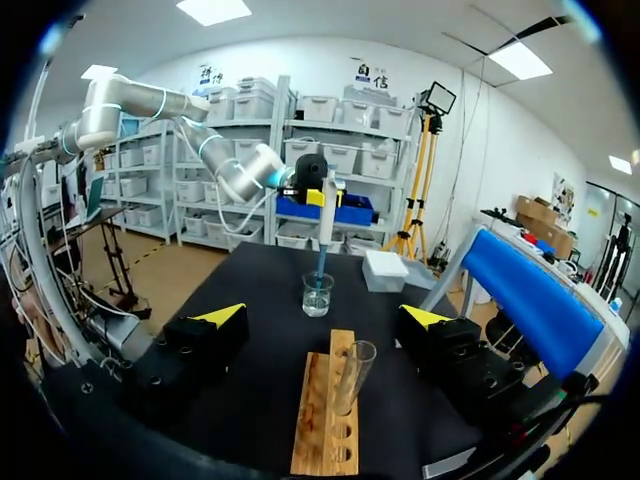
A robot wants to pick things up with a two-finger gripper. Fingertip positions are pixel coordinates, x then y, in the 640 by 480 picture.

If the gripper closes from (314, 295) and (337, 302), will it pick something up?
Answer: No

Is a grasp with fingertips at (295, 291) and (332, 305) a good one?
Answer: Yes

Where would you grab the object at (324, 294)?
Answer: [[298, 296], [334, 301]]

